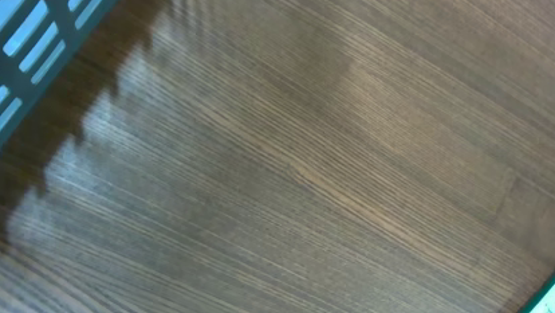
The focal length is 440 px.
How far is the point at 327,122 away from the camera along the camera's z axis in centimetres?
31.1

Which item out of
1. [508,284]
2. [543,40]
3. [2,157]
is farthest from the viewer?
[543,40]

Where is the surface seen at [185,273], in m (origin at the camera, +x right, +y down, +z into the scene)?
(-0.057, 0.074, 0.277)

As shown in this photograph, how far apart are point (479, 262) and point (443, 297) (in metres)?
0.04

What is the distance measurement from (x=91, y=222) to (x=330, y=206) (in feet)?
0.50

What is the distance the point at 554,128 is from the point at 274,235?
25.6 centimetres

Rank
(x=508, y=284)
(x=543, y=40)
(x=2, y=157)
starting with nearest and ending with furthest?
(x=2, y=157), (x=508, y=284), (x=543, y=40)

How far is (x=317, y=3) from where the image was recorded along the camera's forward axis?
0.33m

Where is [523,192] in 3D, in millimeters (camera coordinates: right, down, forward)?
(200, 29, 332)

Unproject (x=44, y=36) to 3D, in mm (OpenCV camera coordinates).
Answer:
(-117, -60, 240)

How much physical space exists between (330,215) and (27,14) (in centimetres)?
20.1

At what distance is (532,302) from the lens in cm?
31.4

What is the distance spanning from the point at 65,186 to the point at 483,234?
29.3cm

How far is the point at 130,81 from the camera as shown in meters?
0.29

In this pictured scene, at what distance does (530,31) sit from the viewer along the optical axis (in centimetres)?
36.0

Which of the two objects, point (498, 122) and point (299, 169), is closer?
point (299, 169)

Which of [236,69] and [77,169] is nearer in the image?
[77,169]

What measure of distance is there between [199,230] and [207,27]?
0.446 feet

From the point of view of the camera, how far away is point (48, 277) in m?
0.26

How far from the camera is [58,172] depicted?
275 mm

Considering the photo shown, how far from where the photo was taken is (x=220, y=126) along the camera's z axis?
0.975 ft

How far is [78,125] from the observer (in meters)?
0.28
